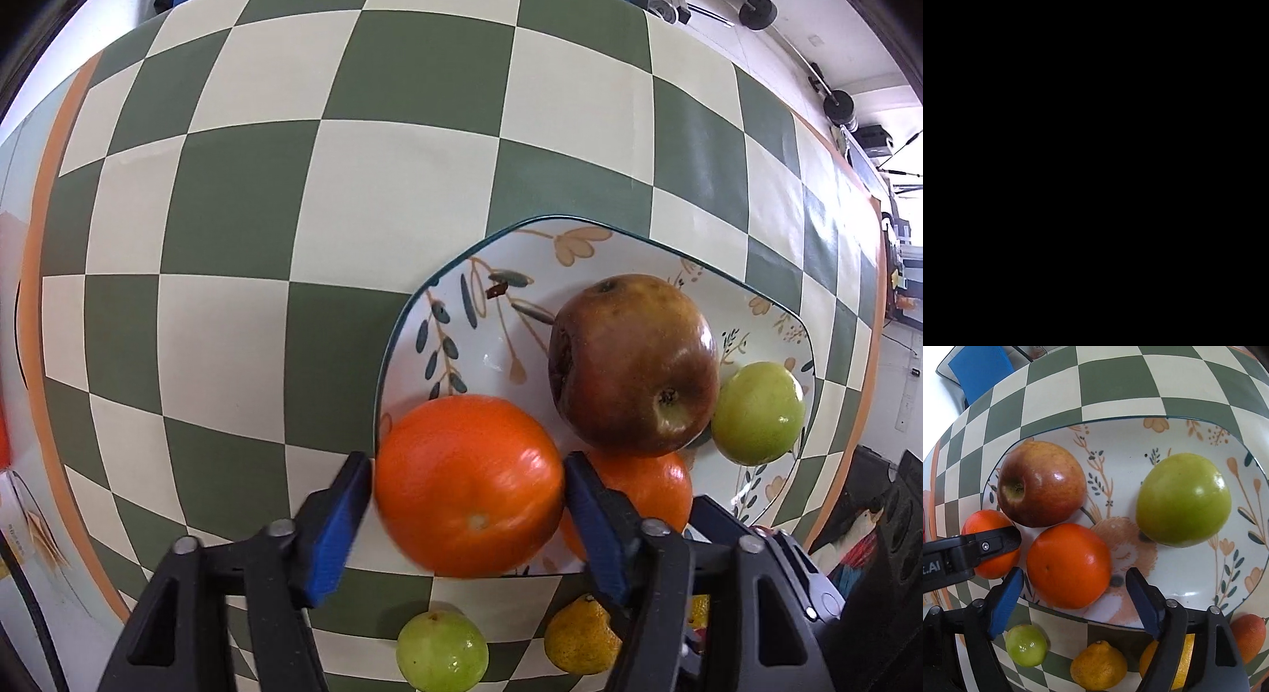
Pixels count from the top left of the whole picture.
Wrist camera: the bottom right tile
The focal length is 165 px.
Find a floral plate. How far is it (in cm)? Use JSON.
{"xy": [1128, 432], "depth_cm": 10.1}
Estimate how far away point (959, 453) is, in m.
0.235
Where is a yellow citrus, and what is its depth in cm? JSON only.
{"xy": [1098, 665], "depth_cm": 10.5}
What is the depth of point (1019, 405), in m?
0.165
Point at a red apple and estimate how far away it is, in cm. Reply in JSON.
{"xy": [1040, 483], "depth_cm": 8.8}
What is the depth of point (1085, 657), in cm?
11.8
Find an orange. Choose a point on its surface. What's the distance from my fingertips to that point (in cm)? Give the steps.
Where the fingertips would meet: at (1074, 571), depth ≈ 12.9 cm
Orange: at (1068, 566), depth ≈ 8.8 cm
Forward = object depth - fingertip depth = 8.8 - 12.9 = -4.1 cm
Right of the fingertips ≈ -0.4 cm
Down from the fingertips ≈ -1.4 cm
Total distance = √(forward² + right² + down²) = √((-4.1)² + (-0.4)² + (-1.4)²) = 4.4 cm
